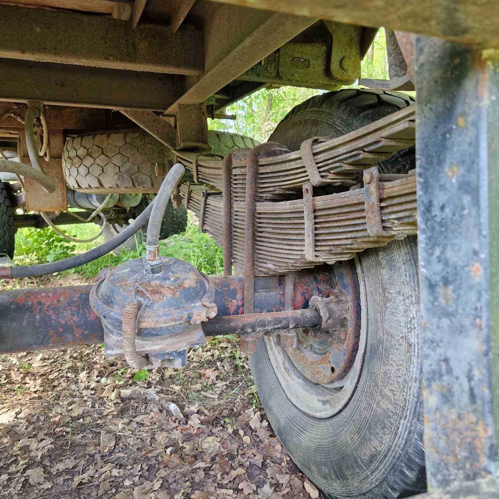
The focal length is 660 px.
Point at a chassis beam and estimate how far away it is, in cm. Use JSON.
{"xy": [236, 45], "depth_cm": 151.6}
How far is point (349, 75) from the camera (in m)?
1.887
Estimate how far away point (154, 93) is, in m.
2.003
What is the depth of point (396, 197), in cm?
122.1
